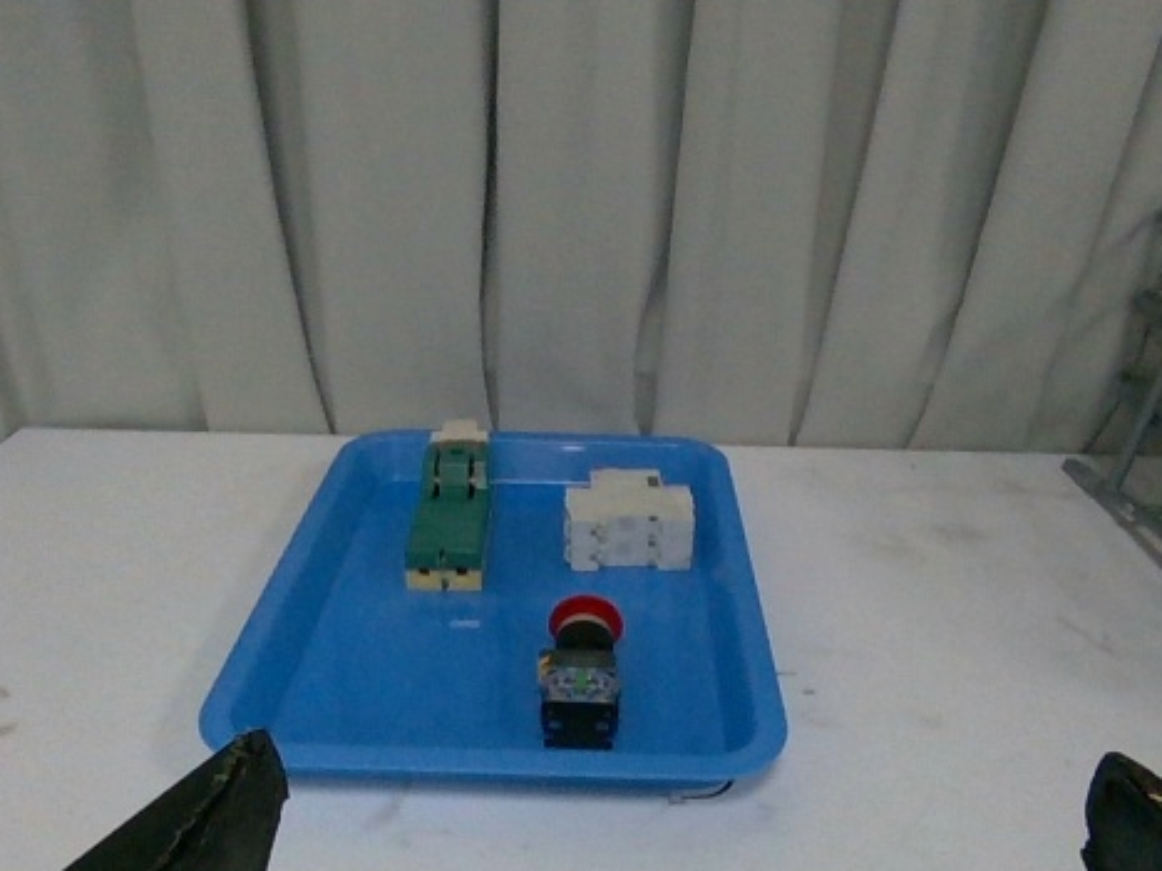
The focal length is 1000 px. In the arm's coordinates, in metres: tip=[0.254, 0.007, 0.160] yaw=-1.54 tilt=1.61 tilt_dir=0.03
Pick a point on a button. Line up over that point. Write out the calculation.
Button: at (579, 666)
Where the gripper would land: below the image
Offset right in the image ~ -0.003 m
Offset up in the image ~ 0.305 m
Image right, in the arm's axes = (cos(yaw), sin(yaw)) = (cos(-1.54), sin(-1.54)) = (0.031, -1.000)
Image up, in the arm's axes = (-sin(yaw), cos(yaw)) = (1.000, 0.031)
Move = offset right * image right + offset up * image up = -0.003 * (0.031, -1.000) + 0.305 * (1.000, 0.031) = (0.305, 0.012) m
Target = tip + move = (0.254, 0.007) + (0.305, 0.012) = (0.559, 0.019) m
Length of the move = sqrt(0.305**2 + 0.012**2) = 0.305 m
Lined up to begin with (within 0.02 m)? 0.305 >= 0.02, so no
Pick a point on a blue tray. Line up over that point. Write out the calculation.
Blue tray: at (358, 656)
Where the gripper would land: below the image
Offset right in the image ~ -0.118 m
Offset up in the image ~ 0.352 m
Image right, in the arm's axes = (cos(yaw), sin(yaw)) = (cos(-1.54), sin(-1.54)) = (0.031, -1.000)
Image up, in the arm's axes = (-sin(yaw), cos(yaw)) = (1.000, 0.031)
Move = offset right * image right + offset up * image up = -0.118 * (0.031, -1.000) + 0.352 * (1.000, 0.031) = (0.348, 0.129) m
Target = tip + move = (0.254, 0.007) + (0.348, 0.129) = (0.602, 0.136) m
Length of the move = sqrt(0.348**2 + 0.129**2) = 0.371 m
Lined up to begin with (within 0.02 m)? 0.371 >= 0.02, so no
